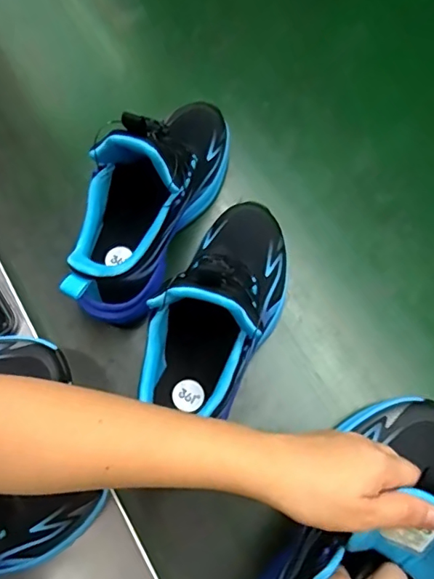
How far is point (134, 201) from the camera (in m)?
0.40
